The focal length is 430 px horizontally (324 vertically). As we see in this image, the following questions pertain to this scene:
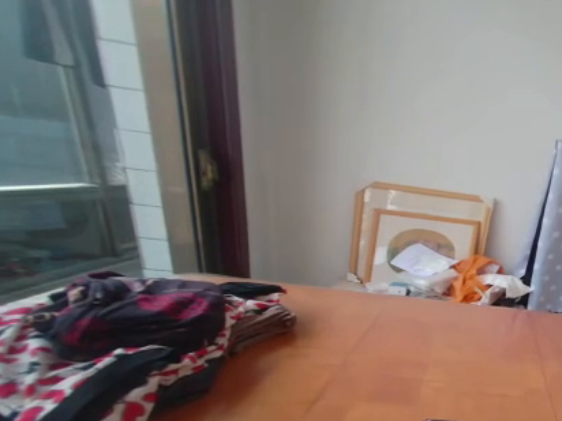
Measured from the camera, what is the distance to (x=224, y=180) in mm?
1620

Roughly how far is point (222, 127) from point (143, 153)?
0.260 m

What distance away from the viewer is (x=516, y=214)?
1540 millimetres

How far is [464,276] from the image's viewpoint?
1.376 meters

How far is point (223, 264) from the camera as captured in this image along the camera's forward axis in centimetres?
171.9

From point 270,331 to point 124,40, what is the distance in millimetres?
1167

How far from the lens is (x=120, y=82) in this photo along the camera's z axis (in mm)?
1646

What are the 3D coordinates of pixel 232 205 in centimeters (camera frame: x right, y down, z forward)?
(-13.3, -1.4, 165.9)

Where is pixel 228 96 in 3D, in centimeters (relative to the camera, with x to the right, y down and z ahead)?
(-10.3, -39.5, 156.4)

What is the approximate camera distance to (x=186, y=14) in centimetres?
151.4

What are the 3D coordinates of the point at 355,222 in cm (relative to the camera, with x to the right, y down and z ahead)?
(24.1, 3.5, 175.0)

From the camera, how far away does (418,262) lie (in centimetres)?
156.5

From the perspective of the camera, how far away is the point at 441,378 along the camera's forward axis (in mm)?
546

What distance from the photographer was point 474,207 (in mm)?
1570
